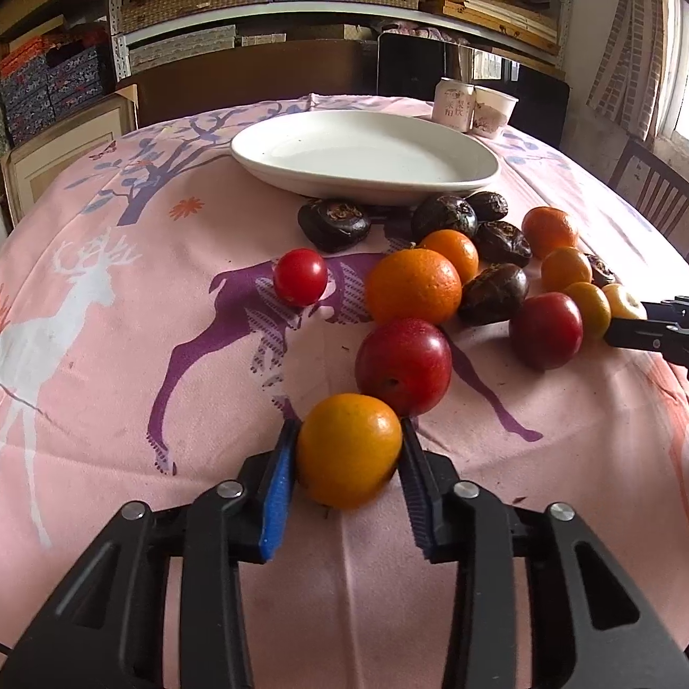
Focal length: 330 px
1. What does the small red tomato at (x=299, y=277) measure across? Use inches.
Roughly 1.1in.
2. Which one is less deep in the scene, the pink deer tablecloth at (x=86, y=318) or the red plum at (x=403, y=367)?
The red plum is nearer.
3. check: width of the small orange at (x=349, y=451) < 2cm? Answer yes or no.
no
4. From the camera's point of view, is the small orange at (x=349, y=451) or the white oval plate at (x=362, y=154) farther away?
My answer is the white oval plate.
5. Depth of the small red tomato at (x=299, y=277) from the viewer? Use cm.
15.6cm, roughly.
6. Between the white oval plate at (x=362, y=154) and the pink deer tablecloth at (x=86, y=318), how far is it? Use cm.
I'd say 29.5cm.
